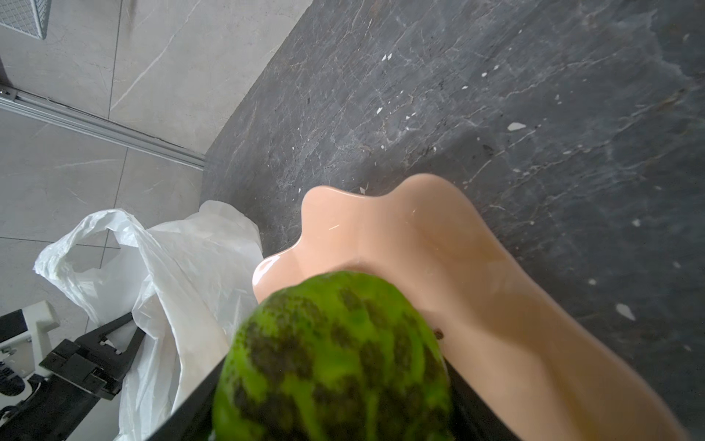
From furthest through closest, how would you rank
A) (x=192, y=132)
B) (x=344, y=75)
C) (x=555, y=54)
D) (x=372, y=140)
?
(x=192, y=132) > (x=344, y=75) > (x=372, y=140) > (x=555, y=54)

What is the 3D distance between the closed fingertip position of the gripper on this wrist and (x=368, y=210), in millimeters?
94

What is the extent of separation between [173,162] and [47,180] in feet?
0.86

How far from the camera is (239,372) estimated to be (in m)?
0.06

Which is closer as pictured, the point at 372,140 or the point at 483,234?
the point at 483,234

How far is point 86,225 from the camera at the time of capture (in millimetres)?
263

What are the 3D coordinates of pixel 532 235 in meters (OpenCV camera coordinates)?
(0.111, 0.008, 0.140)

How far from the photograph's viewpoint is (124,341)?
0.32m

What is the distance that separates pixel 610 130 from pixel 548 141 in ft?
0.08

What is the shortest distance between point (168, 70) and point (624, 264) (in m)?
0.71

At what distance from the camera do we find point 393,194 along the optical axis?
0.477 feet

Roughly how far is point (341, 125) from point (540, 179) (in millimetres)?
199

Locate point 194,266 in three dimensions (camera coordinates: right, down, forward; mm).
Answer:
(-138, 41, 238)

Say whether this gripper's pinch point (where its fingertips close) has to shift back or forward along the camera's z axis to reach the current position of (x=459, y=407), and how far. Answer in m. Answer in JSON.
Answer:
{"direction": "back", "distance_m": 0.031}

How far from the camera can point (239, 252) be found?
0.913ft

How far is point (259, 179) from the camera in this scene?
1.393ft

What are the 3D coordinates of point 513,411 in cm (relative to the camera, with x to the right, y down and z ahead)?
(8.5, 8.6, 11.9)

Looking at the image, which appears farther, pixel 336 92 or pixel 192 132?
pixel 192 132

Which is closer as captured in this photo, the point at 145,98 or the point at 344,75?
the point at 344,75

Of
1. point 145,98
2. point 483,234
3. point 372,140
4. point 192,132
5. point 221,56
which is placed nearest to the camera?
point 483,234

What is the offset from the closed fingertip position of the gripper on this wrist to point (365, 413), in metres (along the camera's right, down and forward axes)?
(0.008, -0.008, -0.036)

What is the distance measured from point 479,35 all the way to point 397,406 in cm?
22.9

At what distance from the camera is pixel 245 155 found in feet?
1.62

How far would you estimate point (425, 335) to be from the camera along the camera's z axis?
7.1 cm

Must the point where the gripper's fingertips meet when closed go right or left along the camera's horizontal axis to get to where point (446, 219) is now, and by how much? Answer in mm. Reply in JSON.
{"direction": "right", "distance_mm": 54}

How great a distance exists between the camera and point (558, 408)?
110mm

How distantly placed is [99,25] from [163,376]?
0.57m
